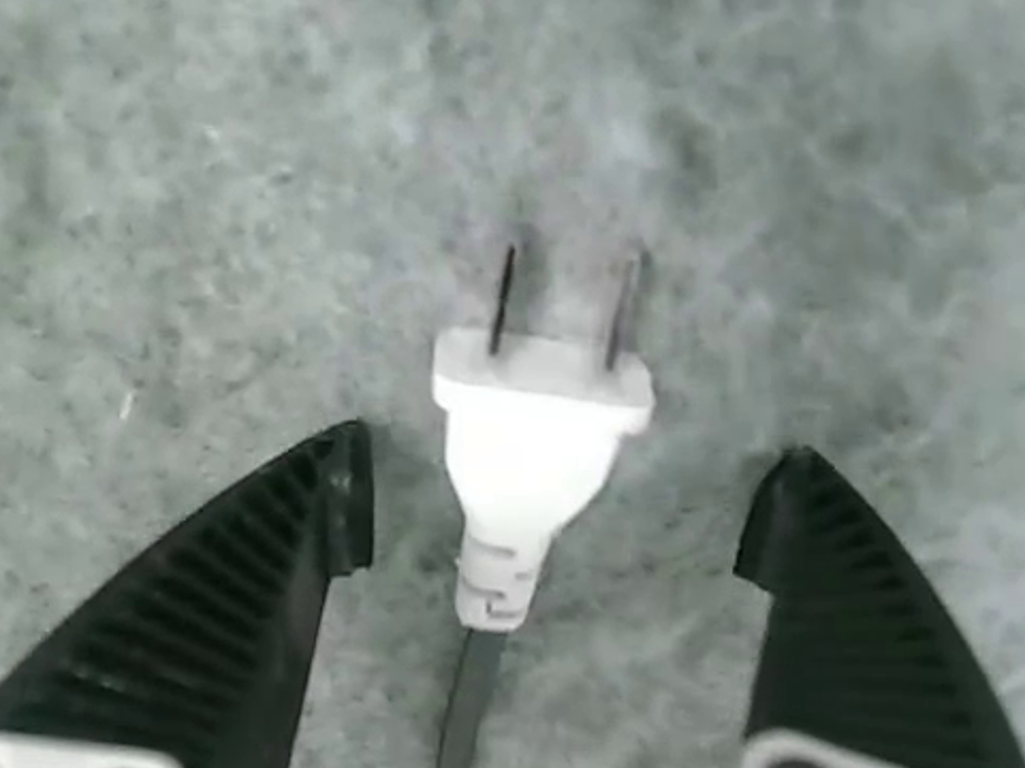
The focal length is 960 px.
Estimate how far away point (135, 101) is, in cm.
10.6
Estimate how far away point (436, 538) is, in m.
0.134
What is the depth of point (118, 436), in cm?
12.5
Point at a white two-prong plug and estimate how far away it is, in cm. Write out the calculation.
Position in the image: (541, 410)
Opposite edges: (448, 446), (645, 425)
Apparent size = √((645 − 448)² + (446 − 425)²) = 198 px
Actual size ≈ 2.4 cm
Depth = focal length × actual size / apparent size = 960 × 2.4 / 198 = 11.6 cm
